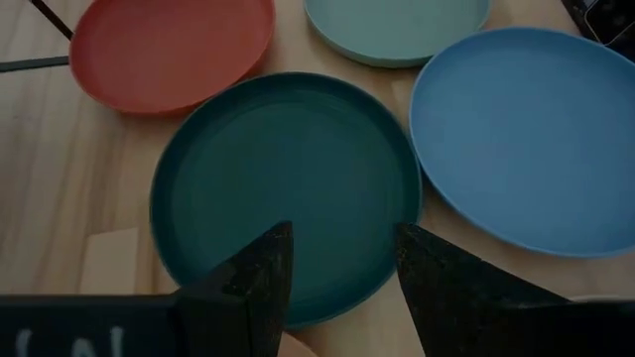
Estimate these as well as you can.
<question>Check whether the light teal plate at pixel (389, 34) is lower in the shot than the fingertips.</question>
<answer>no</answer>
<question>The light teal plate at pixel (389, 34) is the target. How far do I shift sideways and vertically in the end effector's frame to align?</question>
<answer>right: 5.9cm / up: 8.5cm</answer>
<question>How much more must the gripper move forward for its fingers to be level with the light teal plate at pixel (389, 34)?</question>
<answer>25.6cm</answer>
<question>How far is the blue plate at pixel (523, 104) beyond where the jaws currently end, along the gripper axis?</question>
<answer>18.7cm</answer>
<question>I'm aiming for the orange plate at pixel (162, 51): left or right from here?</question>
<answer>left</answer>
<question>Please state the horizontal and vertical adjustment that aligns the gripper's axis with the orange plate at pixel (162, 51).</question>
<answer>left: 17.4cm / up: 7.0cm</answer>
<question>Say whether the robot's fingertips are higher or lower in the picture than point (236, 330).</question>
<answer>higher</answer>
